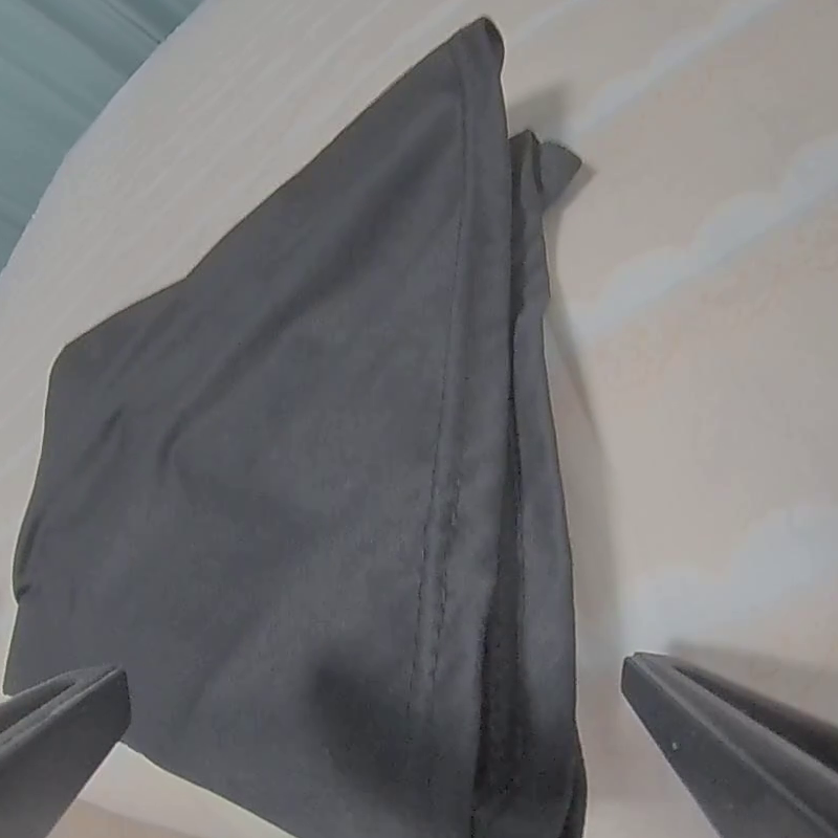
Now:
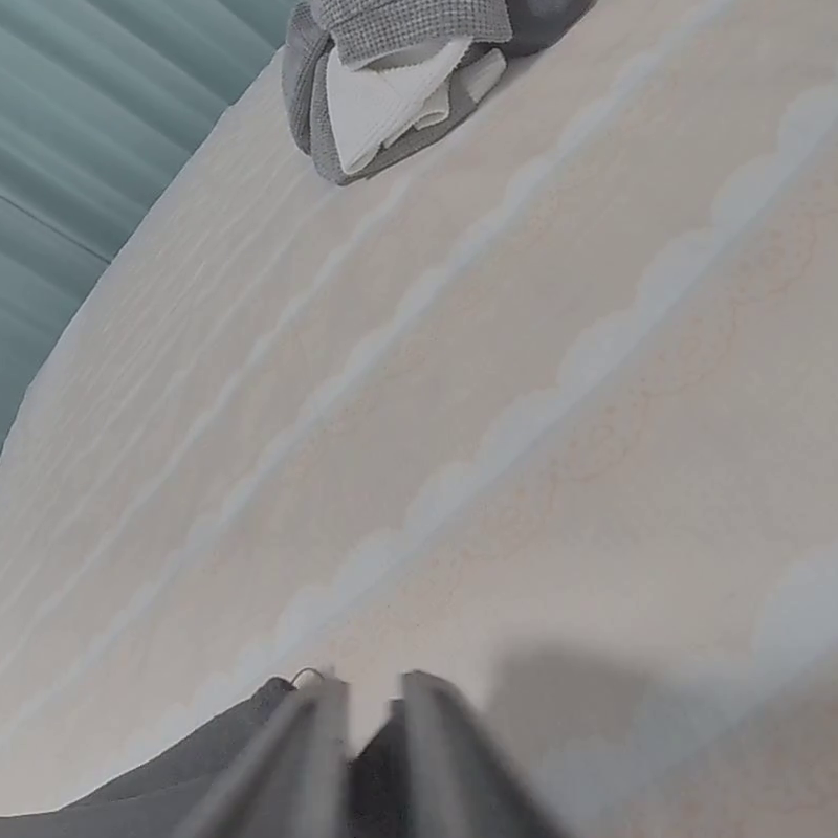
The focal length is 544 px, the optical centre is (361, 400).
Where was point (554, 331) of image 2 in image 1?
out of view
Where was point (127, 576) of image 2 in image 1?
[219, 182]
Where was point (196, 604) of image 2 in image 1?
[292, 160]
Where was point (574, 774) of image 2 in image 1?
[551, 121]
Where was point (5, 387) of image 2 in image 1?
[38, 162]
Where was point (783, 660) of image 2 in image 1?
[658, 60]
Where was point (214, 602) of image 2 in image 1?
[309, 152]
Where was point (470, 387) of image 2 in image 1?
[512, 6]
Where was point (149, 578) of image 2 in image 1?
[244, 170]
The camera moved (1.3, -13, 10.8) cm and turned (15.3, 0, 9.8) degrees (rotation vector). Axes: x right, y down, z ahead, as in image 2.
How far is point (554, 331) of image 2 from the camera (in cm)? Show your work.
Same point in image 1: out of view, so can't triangulate
Estimated depth ≈ 14.3 cm
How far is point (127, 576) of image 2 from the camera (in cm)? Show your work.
Same point in image 1: (219, 182)
Lens distortion: too large to triangulate
Estimated depth ≈ 27.5 cm
